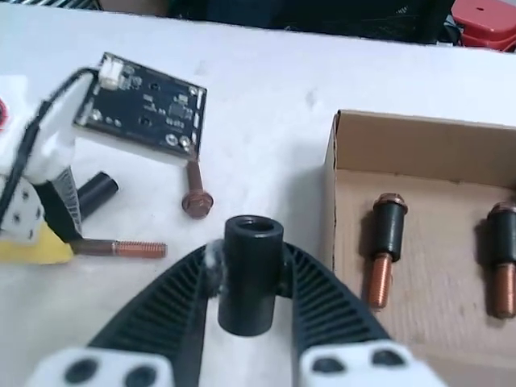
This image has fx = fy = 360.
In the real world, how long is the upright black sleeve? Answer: 4.1 cm.
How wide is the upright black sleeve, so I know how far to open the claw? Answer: 2.0 cm.
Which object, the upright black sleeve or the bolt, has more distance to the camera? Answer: The bolt.
